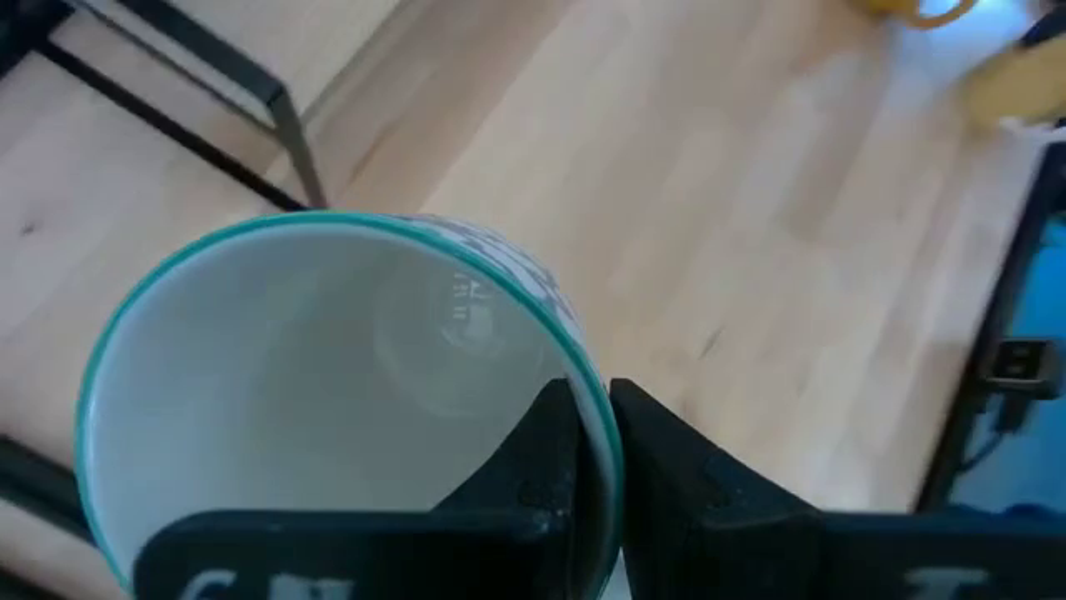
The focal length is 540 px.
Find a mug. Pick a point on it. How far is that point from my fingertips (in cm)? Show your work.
Where the fingertips would meet: pixel (587, 400), depth ≈ 11.0 cm
Mug: pixel (327, 357), depth ≈ 13.3 cm
Ahead = object depth − fingertip depth = 13.3 − 11.0 = 2.3 cm
Right of the fingertips ≈ -6.2 cm
Down from the fingertips ≈ -0.6 cm
Distance = √(ahead² + right² + down²) = √(2.3² + (-6.2)² + (-0.6)²) = 6.6 cm
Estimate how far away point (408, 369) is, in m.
0.150
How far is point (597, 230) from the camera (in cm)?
40.1
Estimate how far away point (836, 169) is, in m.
0.473
